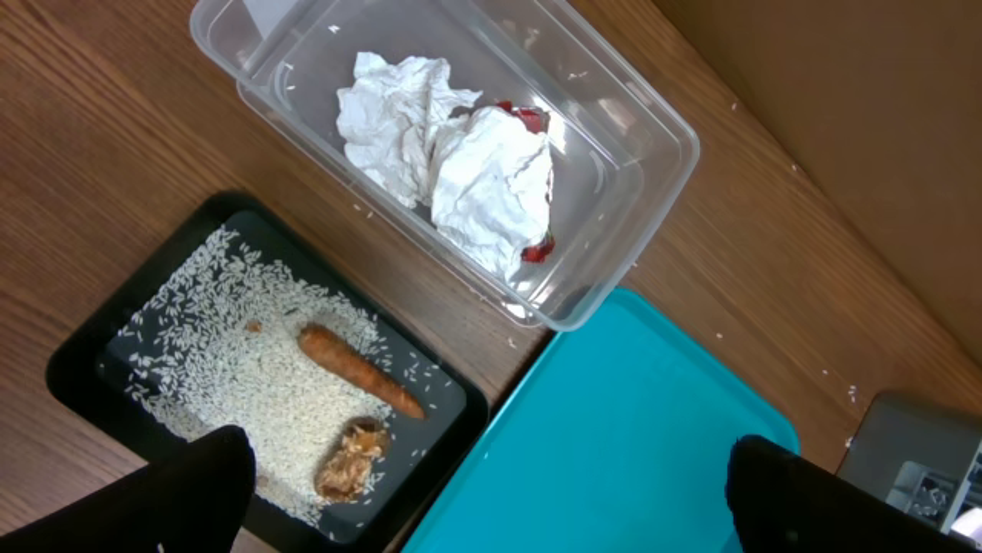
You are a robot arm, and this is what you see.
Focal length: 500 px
Depth-wise, along the approach, the carrot stick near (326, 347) lies in front of the fingers by 25.0 centimetres.
To reach the carrot stick, the hand has to go left.
Measured against the claw, the black tray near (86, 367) lies left.
The forward offset of the black tray from the gripper's fingertips along the gripper's pointing direction is 22.5 centimetres.
